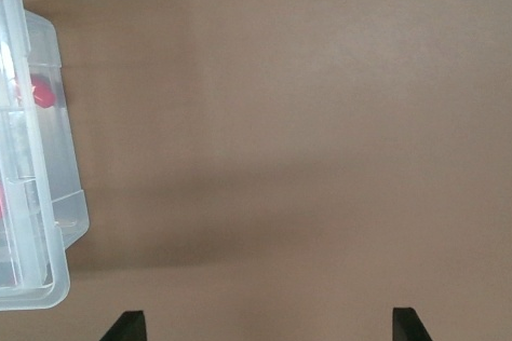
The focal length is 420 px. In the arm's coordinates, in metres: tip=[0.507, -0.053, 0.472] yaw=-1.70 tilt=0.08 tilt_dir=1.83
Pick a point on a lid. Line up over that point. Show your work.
Lid: at (10, 192)
Where the gripper would land: (311, 158)
Offset right in the image ≈ -0.341 m
Offset up in the image ≈ -0.015 m
Image right, in the arm's axes = (cos(yaw), sin(yaw)) = (cos(-1.70), sin(-1.70)) = (-0.129, -0.992)
Image up, in the arm's axes = (-sin(yaw), cos(yaw)) = (0.992, -0.129)
Move = offset right × image right + offset up × image up = -0.341 × (-0.129, -0.992) + (-0.015) × (0.992, -0.129) = (0.029, 0.340) m
Target = tip + move = (0.507, -0.053) + (0.029, 0.340) = (0.536, 0.287) m
Length of the move = √(0.029² + 0.340²) = 0.341 m
Already lined up (within 0.02 m)? 0.341 ≥ 0.02, so no
